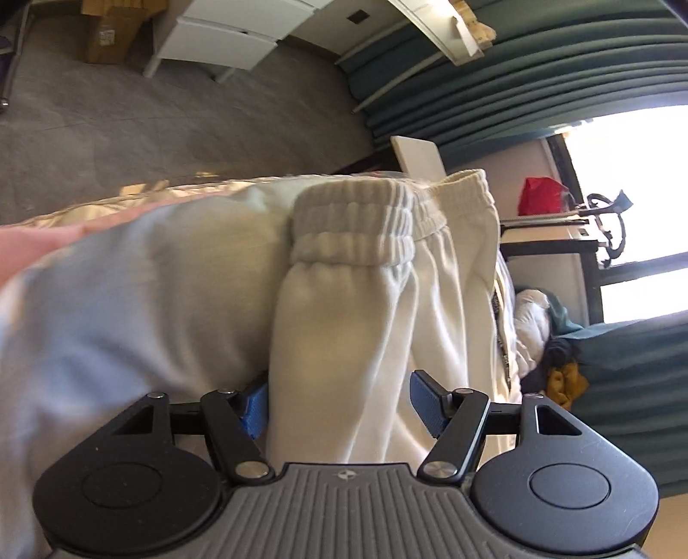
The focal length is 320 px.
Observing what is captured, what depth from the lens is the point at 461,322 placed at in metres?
0.283

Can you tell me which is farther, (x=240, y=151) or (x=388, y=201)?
(x=240, y=151)

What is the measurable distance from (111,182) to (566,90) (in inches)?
73.15

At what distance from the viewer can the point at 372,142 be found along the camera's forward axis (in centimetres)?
164.8

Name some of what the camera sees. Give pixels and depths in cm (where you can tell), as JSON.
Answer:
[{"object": "bed", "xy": [108, 301]}, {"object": "cream sweatpants", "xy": [353, 310]}, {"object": "stretchy waistband", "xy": [357, 224], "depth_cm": 14.5}, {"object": "window", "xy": [637, 181]}]

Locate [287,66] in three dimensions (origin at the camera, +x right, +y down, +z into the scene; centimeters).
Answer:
(-29.1, -109.6, 120.7)

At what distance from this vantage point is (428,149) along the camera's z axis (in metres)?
1.101

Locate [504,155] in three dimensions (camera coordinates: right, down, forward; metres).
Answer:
(0.806, -0.734, 1.398)

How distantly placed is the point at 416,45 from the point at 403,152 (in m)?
0.999

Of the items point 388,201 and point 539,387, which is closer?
point 388,201

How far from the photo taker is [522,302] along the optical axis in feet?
3.933

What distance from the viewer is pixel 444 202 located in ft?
1.037

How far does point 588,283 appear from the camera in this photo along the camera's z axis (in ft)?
4.533

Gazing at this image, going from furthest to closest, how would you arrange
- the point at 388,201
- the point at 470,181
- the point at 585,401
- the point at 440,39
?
1. the point at 585,401
2. the point at 440,39
3. the point at 470,181
4. the point at 388,201

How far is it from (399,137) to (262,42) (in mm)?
559

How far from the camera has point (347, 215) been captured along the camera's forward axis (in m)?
0.146

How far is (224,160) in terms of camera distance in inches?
36.47

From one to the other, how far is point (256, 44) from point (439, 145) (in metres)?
1.072
